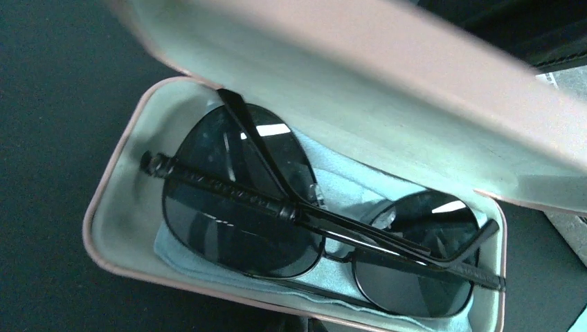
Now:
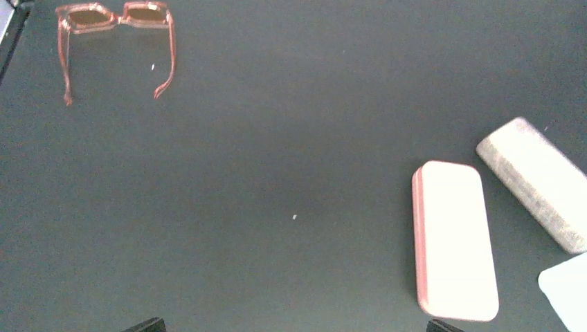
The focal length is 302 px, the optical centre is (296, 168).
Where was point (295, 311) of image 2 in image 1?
out of view
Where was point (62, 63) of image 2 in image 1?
out of view
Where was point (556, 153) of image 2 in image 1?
out of view
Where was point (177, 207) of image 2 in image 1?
out of view
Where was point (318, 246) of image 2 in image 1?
out of view
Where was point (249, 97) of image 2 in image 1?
out of view
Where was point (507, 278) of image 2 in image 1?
out of view
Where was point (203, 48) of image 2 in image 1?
out of view
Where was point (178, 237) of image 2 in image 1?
out of view
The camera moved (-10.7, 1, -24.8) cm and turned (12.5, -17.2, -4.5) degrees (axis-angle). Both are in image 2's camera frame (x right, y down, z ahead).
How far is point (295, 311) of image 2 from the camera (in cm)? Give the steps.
Same point in image 1: out of view, so can't triangulate
Depth ≈ 29.9 cm
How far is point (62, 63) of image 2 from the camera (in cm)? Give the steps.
Same point in image 1: out of view, so can't triangulate
Depth ≈ 41.0 cm
